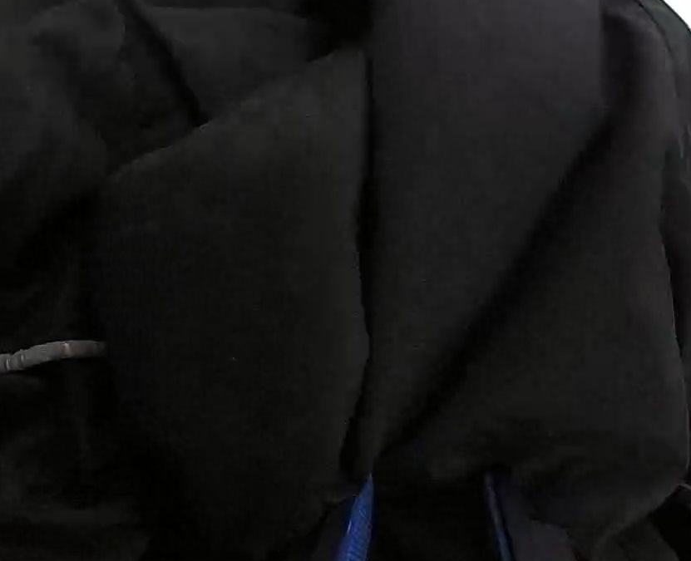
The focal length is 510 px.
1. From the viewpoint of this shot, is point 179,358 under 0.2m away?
Yes
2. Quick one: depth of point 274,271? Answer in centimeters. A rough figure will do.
9
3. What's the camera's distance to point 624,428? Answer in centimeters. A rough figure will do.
10
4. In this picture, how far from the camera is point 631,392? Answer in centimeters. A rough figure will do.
10
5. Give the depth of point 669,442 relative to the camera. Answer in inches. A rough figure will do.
4
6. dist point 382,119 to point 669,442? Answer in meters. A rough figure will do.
0.10
